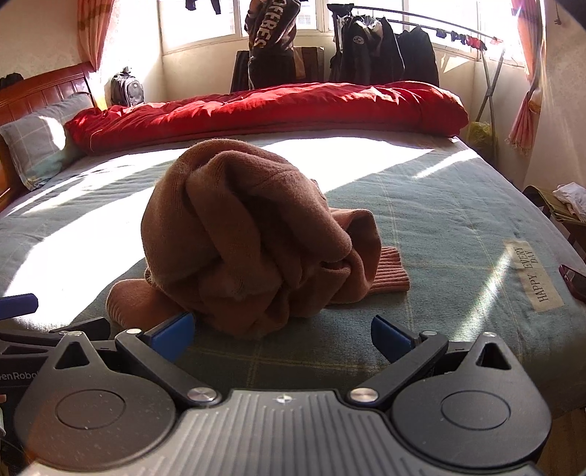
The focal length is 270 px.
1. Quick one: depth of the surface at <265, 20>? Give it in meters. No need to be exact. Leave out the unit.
1.10
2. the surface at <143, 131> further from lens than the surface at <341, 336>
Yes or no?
Yes.
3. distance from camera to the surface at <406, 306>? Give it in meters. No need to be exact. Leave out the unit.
0.29
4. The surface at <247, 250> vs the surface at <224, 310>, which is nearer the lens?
surface at <247, 250>
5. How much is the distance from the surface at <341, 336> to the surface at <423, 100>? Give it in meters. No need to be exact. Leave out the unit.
0.96
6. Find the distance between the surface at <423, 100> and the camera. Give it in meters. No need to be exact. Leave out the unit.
0.85
